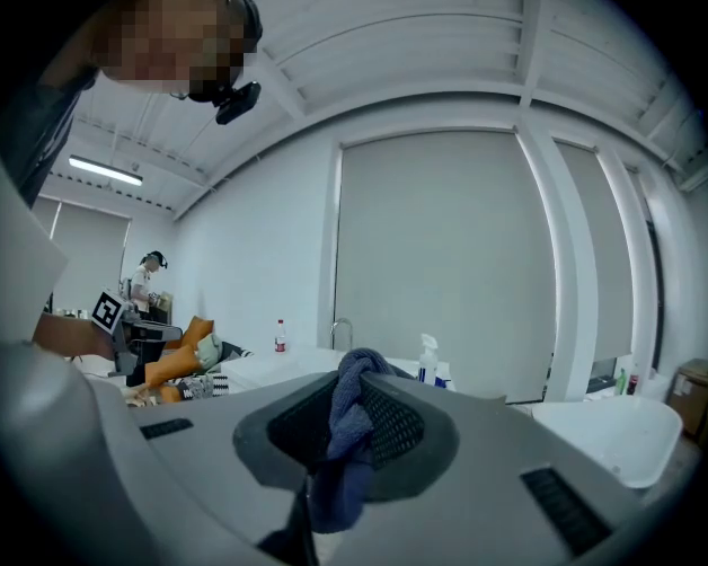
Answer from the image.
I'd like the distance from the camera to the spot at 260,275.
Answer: ~1289 mm
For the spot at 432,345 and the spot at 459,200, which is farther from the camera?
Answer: the spot at 459,200
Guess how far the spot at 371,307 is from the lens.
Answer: ~1108 mm
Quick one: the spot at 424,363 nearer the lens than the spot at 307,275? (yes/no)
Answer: yes
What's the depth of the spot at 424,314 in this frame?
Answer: ~982 mm
